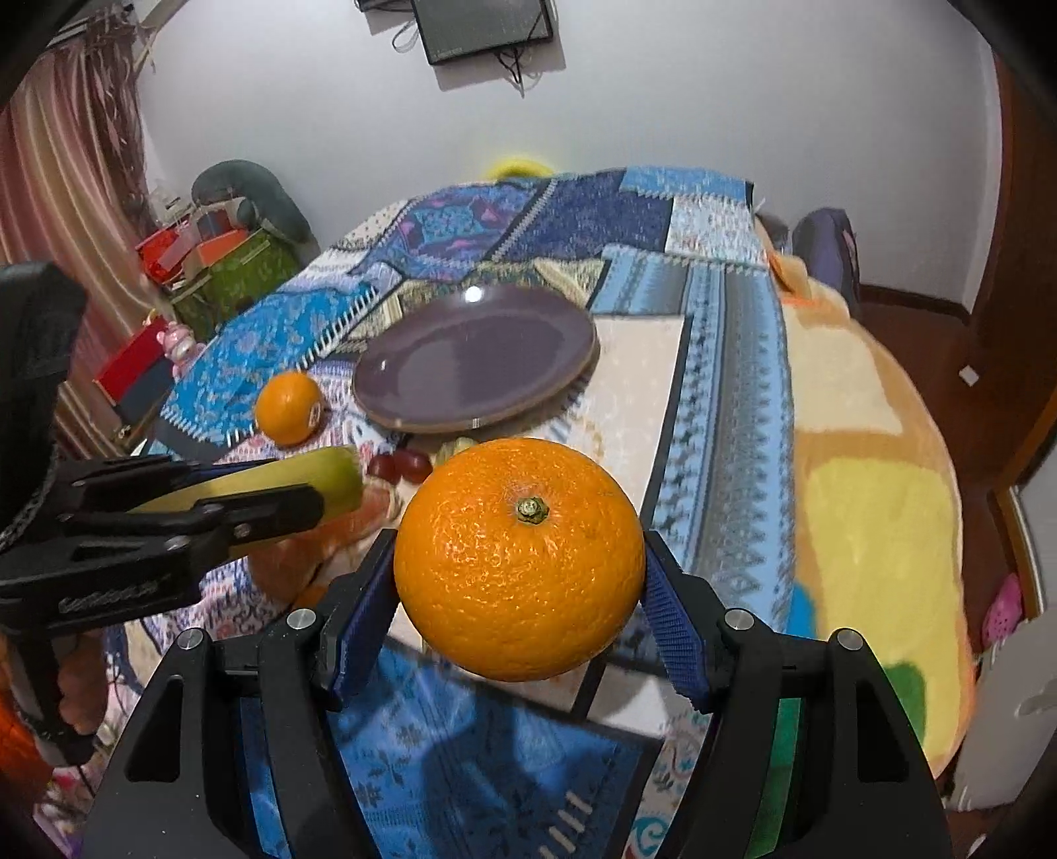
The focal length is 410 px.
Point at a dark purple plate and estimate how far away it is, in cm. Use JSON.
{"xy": [482, 353], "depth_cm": 32.1}
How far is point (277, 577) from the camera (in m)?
0.199
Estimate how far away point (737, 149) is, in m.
0.929
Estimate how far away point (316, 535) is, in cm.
21.7
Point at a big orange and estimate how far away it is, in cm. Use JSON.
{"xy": [519, 561], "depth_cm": 8.0}
